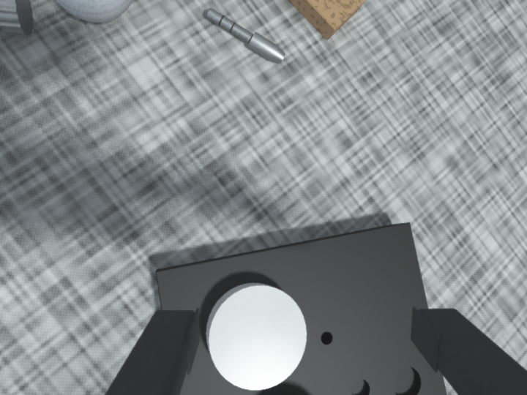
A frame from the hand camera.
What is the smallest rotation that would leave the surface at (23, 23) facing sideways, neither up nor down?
0 deg.
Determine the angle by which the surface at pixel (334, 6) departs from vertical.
90 deg.
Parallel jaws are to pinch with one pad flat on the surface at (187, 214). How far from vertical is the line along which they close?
0 deg.
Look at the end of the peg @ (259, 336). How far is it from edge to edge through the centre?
5 centimetres.
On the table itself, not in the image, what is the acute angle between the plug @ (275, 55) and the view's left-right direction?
27 deg.
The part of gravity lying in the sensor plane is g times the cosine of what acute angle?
74 deg.
